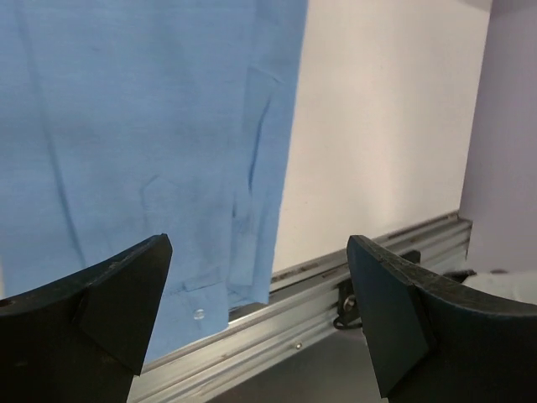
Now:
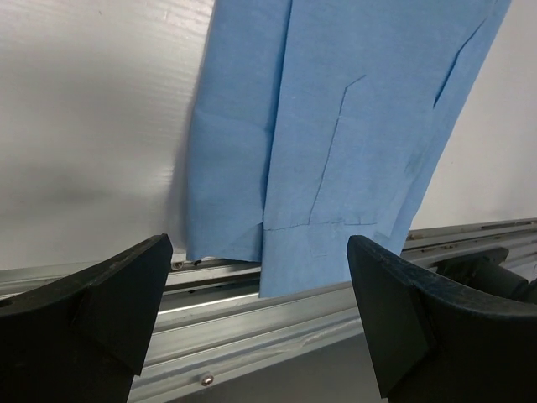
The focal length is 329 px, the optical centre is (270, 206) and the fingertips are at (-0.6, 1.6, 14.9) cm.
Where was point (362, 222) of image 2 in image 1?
[206, 284]
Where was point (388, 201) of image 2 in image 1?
[227, 260]
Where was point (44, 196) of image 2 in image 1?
out of view
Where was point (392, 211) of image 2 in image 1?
[241, 265]
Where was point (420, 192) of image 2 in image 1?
[271, 240]
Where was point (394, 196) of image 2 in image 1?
[235, 254]
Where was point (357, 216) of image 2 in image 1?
[200, 280]
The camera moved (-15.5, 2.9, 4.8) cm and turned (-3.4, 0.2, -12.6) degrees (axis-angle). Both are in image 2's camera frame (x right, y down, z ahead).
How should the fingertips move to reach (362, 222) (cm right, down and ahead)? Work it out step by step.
Match in image 1: (206, 284)
Lens distortion: small
Without the rotation = (206, 284) rotated by (3.4, -0.2, 12.6) degrees = (192, 248)
Shift in x = 192 - 362 = -170 px
Pixels from centre = 192 - 270 = -78 px
Depth = (focal length * move right - pixels from centre * move ahead) / shift = (329 * (-15.5) - (-78) * 4.8) / (-170) = (-5099.5 - (-374.4)) / (-170) = -4725.1 / (-170) = 27.8 cm
Right of the camera = (x - centre x) * depth / focal length = (362 - 270) * 27.8 / 329 = 7.8 cm
Down from the camera = (y - centre y) * depth / focal length = (222 - 206) * 27.8 / 329 = 1.4 cm
From the fingertips = (right, down, depth) - fingertips = (7.8, 1.4, 27.8) - (-0.6, 1.6, 14.9) = (8.4, -0.2, 12.9) cm
Is that point where the fingertips would close? no
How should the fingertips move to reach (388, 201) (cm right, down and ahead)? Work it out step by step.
Match in image 1: (227, 260)
Lens distortion: small
Without the rotation = (227, 260) rotated by (3.4, -0.2, 12.6) degrees = (218, 230)
Shift in x = 218 - 388 = -170 px
Pixels from centre = 218 - 270 = -52 px
Depth = (focal length * move right - pixels from centre * move ahead) / shift = (329 * (-15.5) - (-52) * 4.8) / (-170) = (-5099.5 - (-249.6)) / (-170) = -4849.9 / (-170) = 28.5 cm
Right of the camera = (x - centre x) * depth / focal length = (388 - 270) * 28.5 / 329 = 10.2 cm
Down from the camera = (y - centre y) * depth / focal length = (201 - 206) * 28.5 / 329 = -0.4 cm
From the fingertips = (right, down, depth) - fingertips = (10.2, -0.4, 28.5) - (-0.6, 1.6, 14.9) = (10.8, -2.0, 13.6) cm
Is that point where the fingertips would close? no
